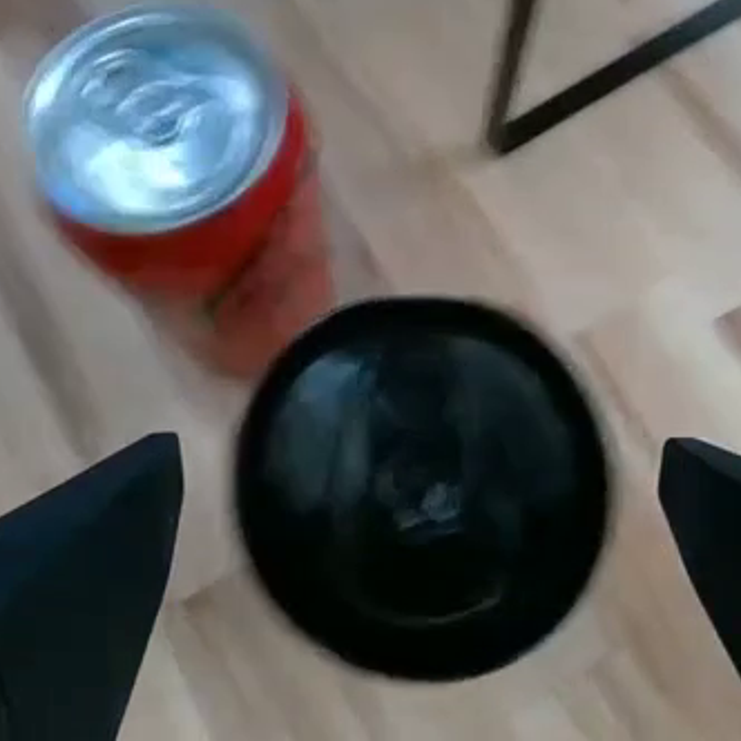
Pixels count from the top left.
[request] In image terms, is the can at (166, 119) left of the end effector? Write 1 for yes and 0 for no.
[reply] 1
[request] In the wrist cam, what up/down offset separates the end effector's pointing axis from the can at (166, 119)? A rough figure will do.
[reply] up 0.05m
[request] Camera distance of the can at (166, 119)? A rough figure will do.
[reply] 0.15m
